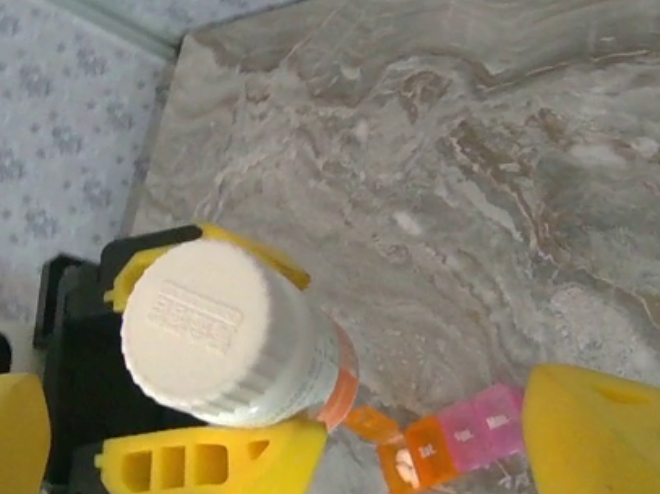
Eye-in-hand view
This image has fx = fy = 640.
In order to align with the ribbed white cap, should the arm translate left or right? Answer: Left.
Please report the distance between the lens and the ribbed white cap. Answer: 14.9 cm.
